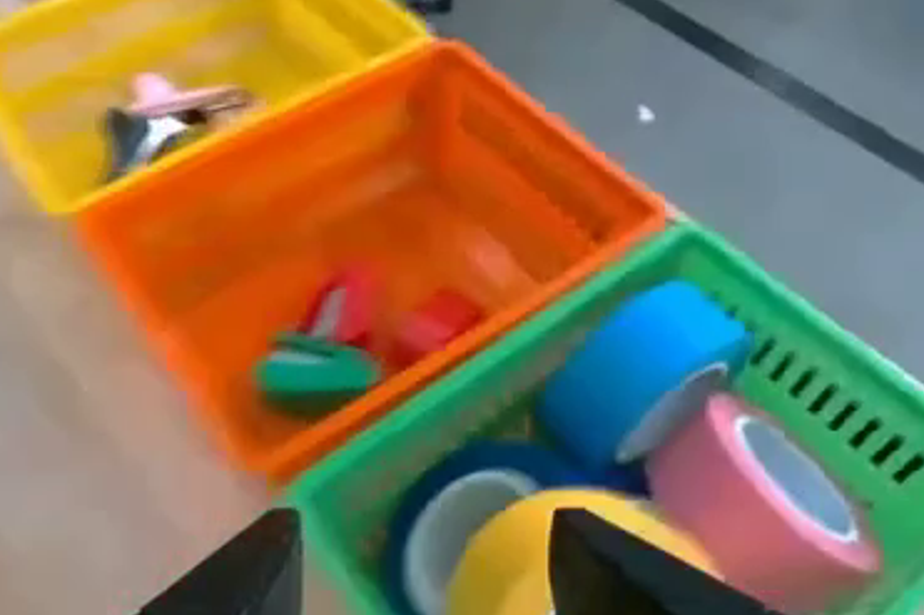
In the camera image, which one lacks the other on its left side: the yellow roll at <509, 613> or the pink roll at <755, 506>?
A: the yellow roll
B: the pink roll
A
Suppose the pink roll at <755, 506> stays put and the yellow roll at <509, 613> gets nudged away from it. Seen from the camera, does the yellow roll at <509, 613> slide left or right?
A: left
B: right
A
